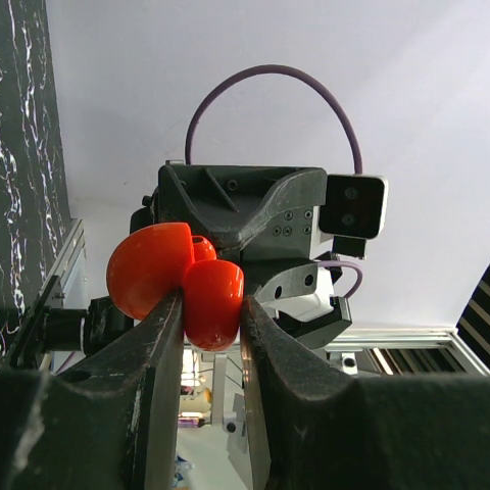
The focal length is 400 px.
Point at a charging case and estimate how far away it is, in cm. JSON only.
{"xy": [208, 301], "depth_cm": 13.4}
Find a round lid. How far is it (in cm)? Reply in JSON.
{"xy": [149, 271], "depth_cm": 14.4}
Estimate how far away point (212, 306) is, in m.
0.13
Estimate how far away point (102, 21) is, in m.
0.62
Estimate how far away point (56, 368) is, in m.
0.65
